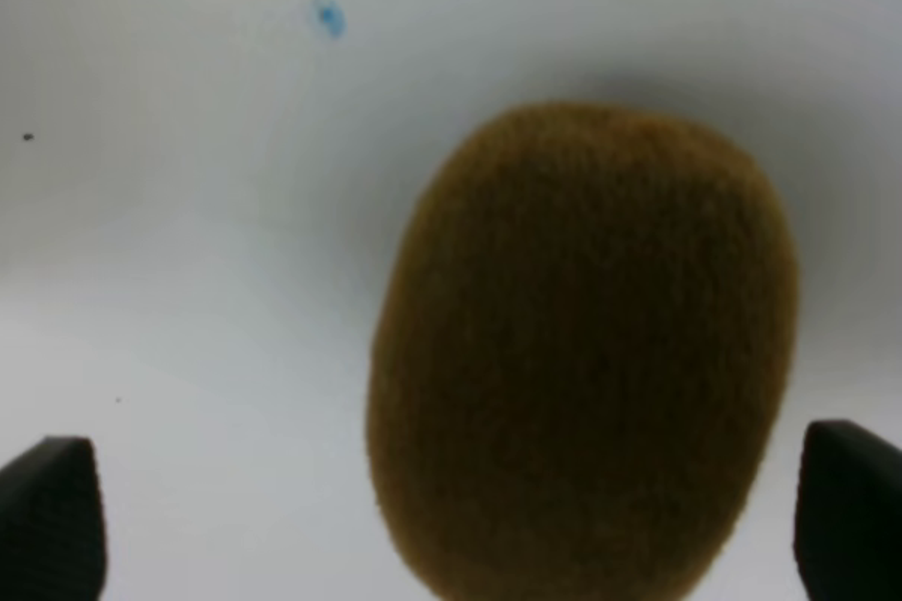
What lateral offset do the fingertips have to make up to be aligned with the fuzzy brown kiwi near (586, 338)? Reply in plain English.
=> Seen from the wrist camera, the fuzzy brown kiwi near (586, 338) is offset from the fingertips by 1.5 cm right.
